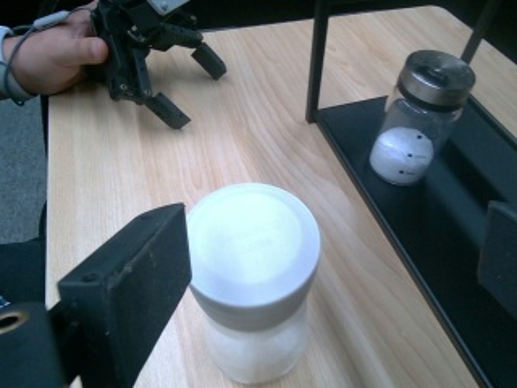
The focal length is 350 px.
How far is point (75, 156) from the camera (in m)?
0.34
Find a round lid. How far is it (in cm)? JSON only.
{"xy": [437, 81], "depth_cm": 25.3}
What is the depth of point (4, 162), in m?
1.10
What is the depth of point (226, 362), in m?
0.20
